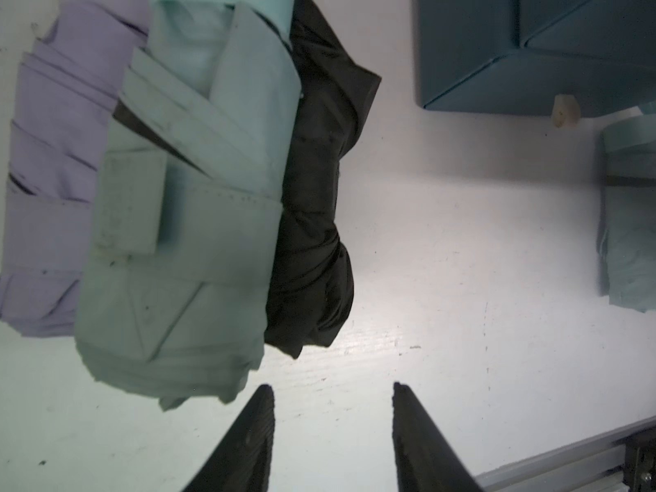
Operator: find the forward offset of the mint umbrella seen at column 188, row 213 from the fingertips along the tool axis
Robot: The gripper's remaining advance to be level with the mint umbrella seen at column 188, row 213 is 2.5 cm.
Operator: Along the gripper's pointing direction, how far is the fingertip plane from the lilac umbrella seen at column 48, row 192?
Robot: Along the tool axis, the lilac umbrella seen at column 48, row 192 sits beyond the tool tip by 5.0 cm.
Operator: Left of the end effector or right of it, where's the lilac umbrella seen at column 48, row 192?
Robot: With the gripper as reference, the lilac umbrella seen at column 48, row 192 sits to the left.
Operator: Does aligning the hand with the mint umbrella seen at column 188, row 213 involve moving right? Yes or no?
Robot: no
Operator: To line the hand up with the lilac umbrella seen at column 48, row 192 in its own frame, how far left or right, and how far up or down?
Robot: In the tool frame, pointing the fingers straight at the lilac umbrella seen at column 48, row 192 calls for a shift of 12.2 cm to the left and 5.4 cm up.
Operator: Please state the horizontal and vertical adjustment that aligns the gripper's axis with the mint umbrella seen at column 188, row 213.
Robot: The alignment correction needed for the mint umbrella seen at column 188, row 213 in the tool frame is 5.1 cm to the left and 5.4 cm up.
